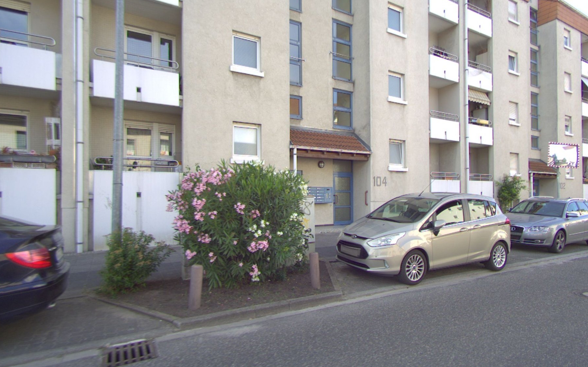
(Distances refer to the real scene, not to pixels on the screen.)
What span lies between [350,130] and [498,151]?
957cm

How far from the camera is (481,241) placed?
648 centimetres

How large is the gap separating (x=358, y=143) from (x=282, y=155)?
370 cm

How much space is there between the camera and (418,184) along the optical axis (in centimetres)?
1415

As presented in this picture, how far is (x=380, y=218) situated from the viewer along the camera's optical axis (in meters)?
6.46

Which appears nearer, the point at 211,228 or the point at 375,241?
the point at 211,228

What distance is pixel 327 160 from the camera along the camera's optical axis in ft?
42.7

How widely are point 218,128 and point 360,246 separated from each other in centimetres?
596

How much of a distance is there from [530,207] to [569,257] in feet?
10.7

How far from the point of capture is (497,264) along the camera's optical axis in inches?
262

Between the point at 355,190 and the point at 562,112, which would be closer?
the point at 355,190

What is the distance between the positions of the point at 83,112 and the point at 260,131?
4.79 m

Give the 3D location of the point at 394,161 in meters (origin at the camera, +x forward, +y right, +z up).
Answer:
(13.66, 4.30, 0.91)

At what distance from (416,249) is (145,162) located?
8.43 metres

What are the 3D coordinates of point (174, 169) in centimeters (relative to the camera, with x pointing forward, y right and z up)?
(951, -352, 40)

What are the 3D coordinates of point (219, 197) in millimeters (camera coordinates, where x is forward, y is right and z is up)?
(4660, -1075, -200)

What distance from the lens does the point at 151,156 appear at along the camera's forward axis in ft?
33.1

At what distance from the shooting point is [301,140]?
11.5m

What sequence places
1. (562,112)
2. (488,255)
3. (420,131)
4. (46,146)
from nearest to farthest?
(488,255), (46,146), (420,131), (562,112)

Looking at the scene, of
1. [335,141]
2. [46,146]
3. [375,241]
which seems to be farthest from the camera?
[335,141]

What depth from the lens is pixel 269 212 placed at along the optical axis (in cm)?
513

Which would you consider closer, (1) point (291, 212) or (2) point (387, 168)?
(1) point (291, 212)

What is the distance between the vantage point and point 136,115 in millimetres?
9835
